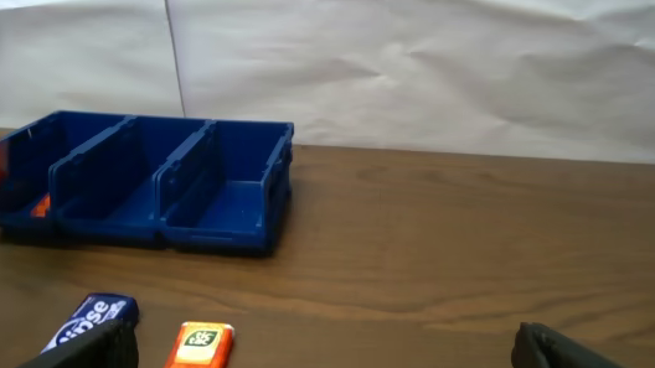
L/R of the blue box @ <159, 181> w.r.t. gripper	left
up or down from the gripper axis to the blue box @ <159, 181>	down
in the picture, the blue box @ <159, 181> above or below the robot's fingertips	above
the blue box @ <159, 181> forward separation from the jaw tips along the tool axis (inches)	9
